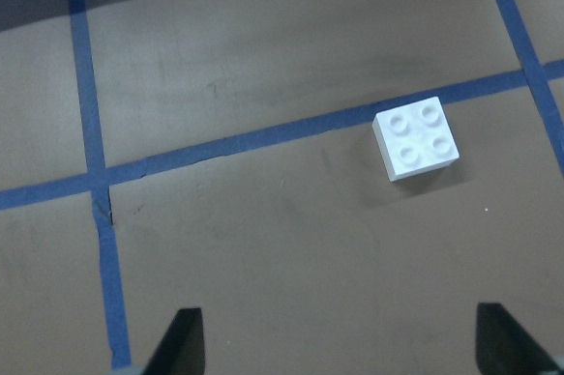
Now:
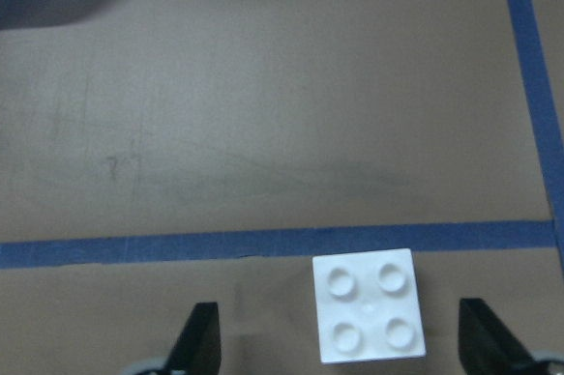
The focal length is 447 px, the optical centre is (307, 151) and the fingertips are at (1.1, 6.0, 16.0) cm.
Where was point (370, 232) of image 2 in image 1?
[405, 99]
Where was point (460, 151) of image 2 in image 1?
[454, 36]
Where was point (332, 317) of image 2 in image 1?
[397, 146]
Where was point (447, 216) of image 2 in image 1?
[454, 79]
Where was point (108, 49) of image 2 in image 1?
[185, 9]
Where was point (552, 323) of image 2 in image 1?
[533, 131]
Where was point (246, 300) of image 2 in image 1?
[331, 158]
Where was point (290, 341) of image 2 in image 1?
[367, 178]
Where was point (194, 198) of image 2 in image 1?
[279, 100]
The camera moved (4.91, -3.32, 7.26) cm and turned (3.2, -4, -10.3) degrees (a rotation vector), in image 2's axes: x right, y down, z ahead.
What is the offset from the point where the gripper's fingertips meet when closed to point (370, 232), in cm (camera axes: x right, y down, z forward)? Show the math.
Match in image 1: (405, 99)
Lens distortion: small
With the camera's turn undone = (405, 99) rotated by (-3.2, 4, 10.3) degrees = (443, 145)
Parallax in y = 145 - 232 = -87 px
Pixels from centre = 145 - 151 = -6 px
Depth = (focal length * move down - pixels from centre * move ahead) / parallax = (447 * (-3.32) - (-6) * 7.26) / (-87) = (-1484.04 - (-43.56)) / (-87) = -1440.48 / (-87) = 16.6 cm
Right of the camera = (x - centre x) * depth / focal length = (370 - 307) * 16.6 / 447 = 2.3 cm
Down from the camera = (y - centre y) * depth / focal length = (232 - 151) * 16.6 / 447 = 3.0 cm
From the fingertips = (right, down, depth) - fingertips = (2.3, 3.0, 16.6) - (1.1, 6.0, 16.0) = (1.2, -3.0, 0.6) cm
Would closing now pinch that exact spot? no
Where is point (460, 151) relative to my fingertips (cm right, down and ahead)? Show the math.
Match in image 1: (454, 36)
Lens distortion: small
With the camera's turn undone = (454, 36) rotated by (-3.2, 4, 10.3) degrees = (504, 91)
Parallax in y = 91 - 151 = -60 px
Pixels from centre = 91 - 151 = -60 px
Depth = (focal length * move down - pixels from centre * move ahead) / parallax = (447 * (-3.32) - (-60) * 7.26) / (-60) = (-1484.04 - (-435.6)) / (-60) = -1048.44 / (-60) = 17.5 cm
Right of the camera = (x - centre x) * depth / focal length = (460 - 307) * 17.5 / 447 = 6.0 cm
Down from the camera = (y - centre y) * depth / focal length = (151 - 151) * 17.5 / 447 = 0.0 cm
From the fingertips = (right, down, depth) - fingertips = (6.0, 0.0, 17.5) - (1.1, 6.0, 16.0) = (4.9, -6.0, 1.5) cm
Would closing now pinch that exact spot? no
